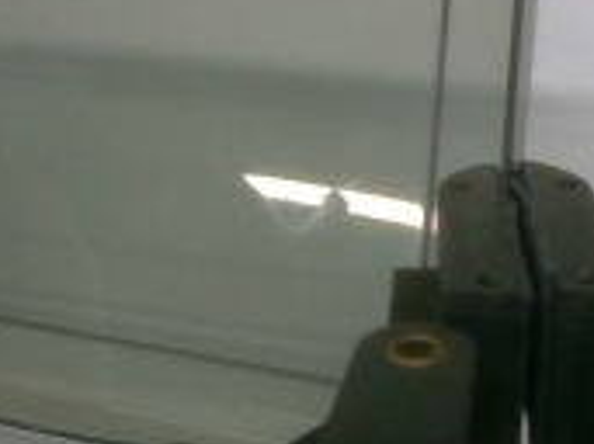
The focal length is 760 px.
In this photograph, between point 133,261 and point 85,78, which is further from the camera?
point 85,78

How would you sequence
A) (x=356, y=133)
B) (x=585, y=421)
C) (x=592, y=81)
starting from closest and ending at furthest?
(x=585, y=421)
(x=592, y=81)
(x=356, y=133)

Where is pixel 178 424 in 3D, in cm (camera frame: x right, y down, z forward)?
(-2.8, 5.1, 20.3)

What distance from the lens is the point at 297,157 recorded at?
0.688 feet

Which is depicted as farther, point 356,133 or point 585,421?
point 356,133

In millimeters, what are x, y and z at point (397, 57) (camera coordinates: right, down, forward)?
(28, -46, 208)

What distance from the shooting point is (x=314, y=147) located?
0.209 m

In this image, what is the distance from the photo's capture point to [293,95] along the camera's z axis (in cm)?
21.6

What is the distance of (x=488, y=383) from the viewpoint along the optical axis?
8.0 centimetres

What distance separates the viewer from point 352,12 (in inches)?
8.58

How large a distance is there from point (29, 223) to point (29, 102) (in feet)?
0.132

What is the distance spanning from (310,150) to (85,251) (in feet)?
0.229

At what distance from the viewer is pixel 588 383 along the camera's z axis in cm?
7.7

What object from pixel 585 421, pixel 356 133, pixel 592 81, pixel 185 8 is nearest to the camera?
pixel 585 421

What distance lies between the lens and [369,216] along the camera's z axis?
197 millimetres

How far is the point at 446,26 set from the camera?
0.206 m

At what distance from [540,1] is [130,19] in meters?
0.127

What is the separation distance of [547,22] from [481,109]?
1.24 inches

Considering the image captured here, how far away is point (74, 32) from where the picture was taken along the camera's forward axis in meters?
0.252

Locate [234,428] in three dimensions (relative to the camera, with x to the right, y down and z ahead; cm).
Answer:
(-1.4, 5.1, 19.6)

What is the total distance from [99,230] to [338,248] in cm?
7.2

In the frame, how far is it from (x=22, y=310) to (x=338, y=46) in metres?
0.115

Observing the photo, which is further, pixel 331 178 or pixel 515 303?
pixel 331 178
